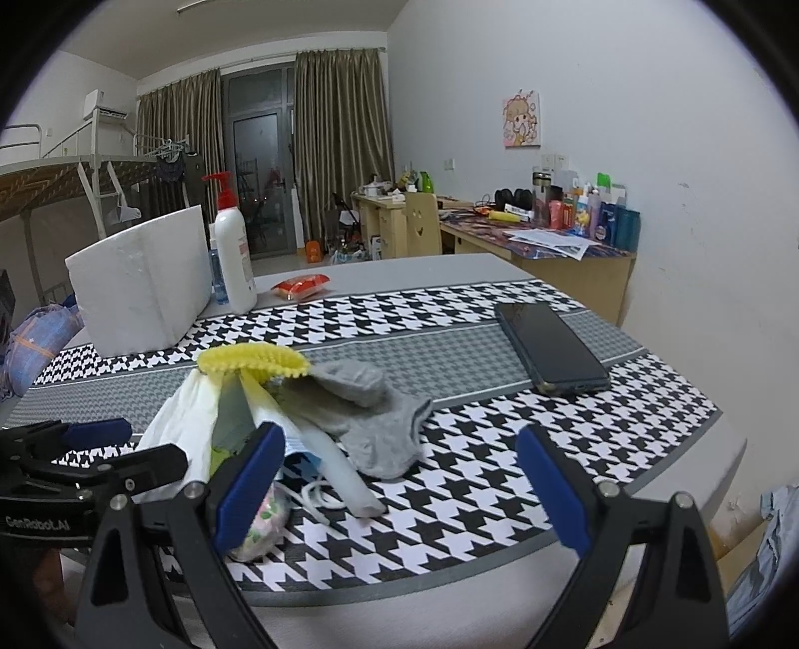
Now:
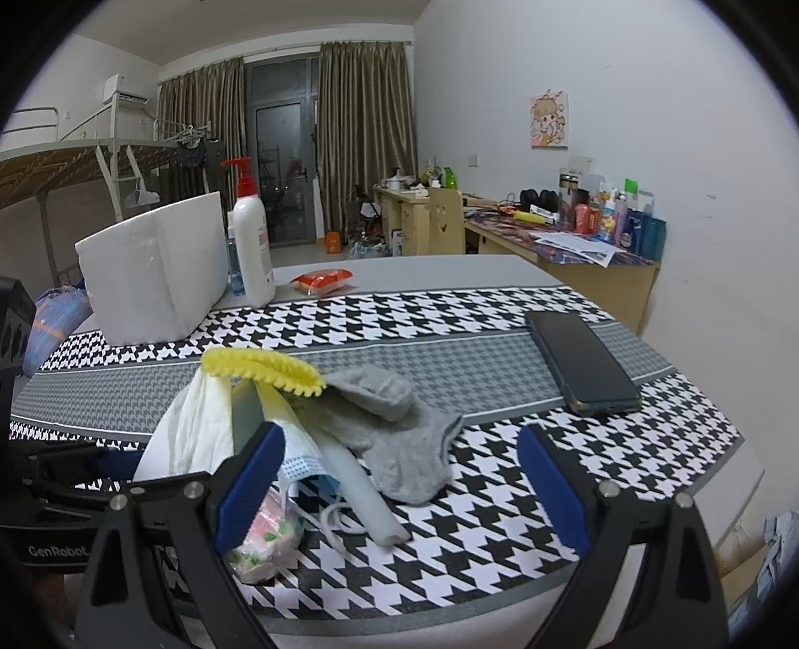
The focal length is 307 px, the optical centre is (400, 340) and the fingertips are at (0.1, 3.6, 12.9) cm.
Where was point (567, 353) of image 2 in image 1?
[536, 341]
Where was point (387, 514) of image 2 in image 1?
[365, 491]
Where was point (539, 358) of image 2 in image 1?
[508, 346]
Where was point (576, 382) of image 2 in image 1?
[544, 366]
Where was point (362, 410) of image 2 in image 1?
[339, 398]
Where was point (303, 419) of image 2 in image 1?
[285, 408]
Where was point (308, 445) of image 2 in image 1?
[290, 428]
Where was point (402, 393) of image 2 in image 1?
[374, 379]
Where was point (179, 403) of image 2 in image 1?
[171, 402]
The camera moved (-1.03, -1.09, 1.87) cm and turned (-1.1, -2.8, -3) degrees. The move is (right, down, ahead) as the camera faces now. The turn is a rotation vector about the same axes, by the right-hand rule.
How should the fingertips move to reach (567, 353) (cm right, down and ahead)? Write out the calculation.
Match in image 1: (536, 341)
Lens distortion: too large to triangulate
Depth by eye ≈ 25.7 cm
Right of the camera ≈ 15.6 cm
Down from the camera ≈ 1.3 cm
Offset = (right, down, depth) - fingertips = (15.6, 1.3, 25.7) - (0.1, 3.6, 12.9) = (15.5, -2.3, 12.8) cm
Between the fingers? no
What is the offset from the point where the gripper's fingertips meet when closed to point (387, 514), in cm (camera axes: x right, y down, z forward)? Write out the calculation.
Match in image 1: (365, 491)
Lens distortion: too large to triangulate
Depth by eye ≈ 14.0 cm
Right of the camera ≈ -0.6 cm
Down from the camera ≈ 9.0 cm
Offset = (right, down, depth) - fingertips = (-0.6, 9.0, 14.0) - (0.1, 3.6, 12.9) = (-0.7, 5.4, 1.1) cm
Between the fingers? no
